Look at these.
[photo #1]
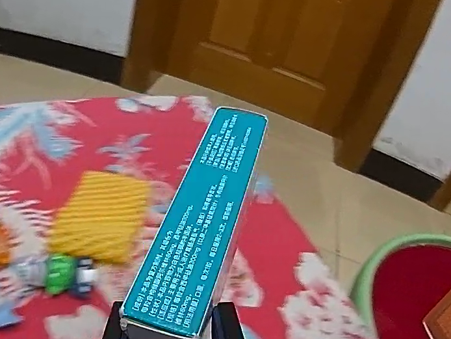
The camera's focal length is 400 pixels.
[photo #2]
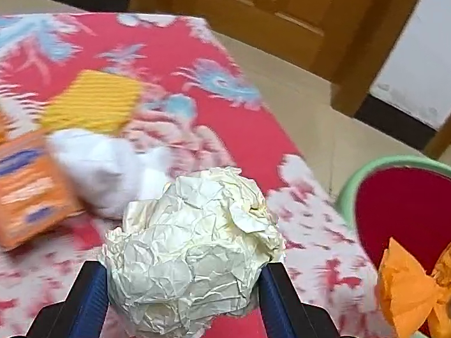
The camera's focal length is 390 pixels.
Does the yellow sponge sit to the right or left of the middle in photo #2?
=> left
